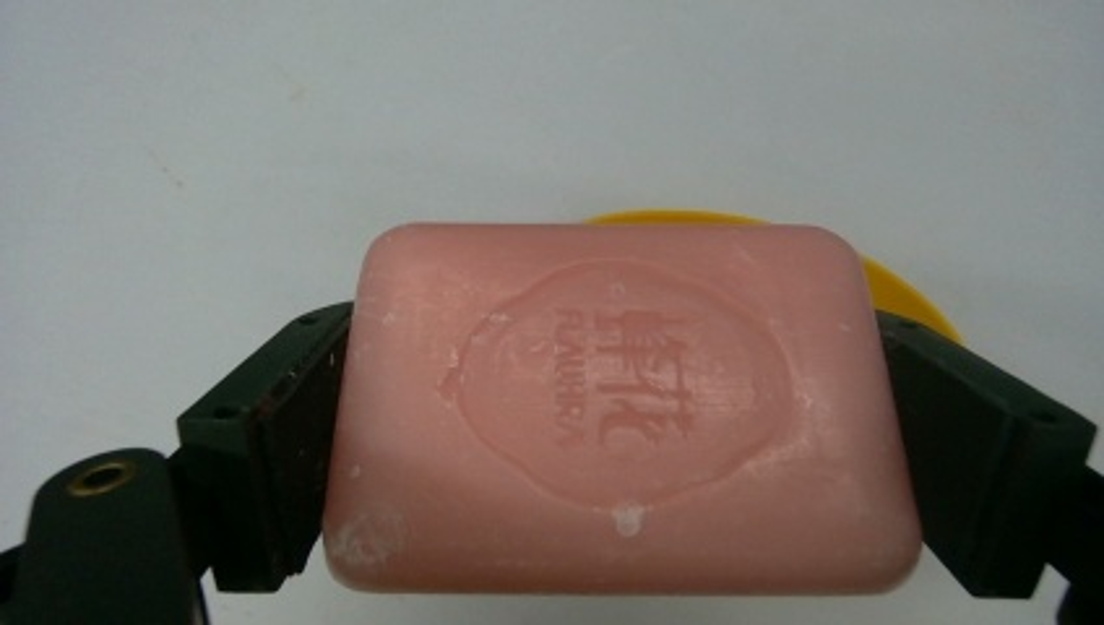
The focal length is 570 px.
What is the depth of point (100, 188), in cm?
27.3
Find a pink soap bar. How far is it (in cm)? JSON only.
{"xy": [618, 417], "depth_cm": 7.3}
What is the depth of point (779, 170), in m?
0.227
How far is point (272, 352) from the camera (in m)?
0.078
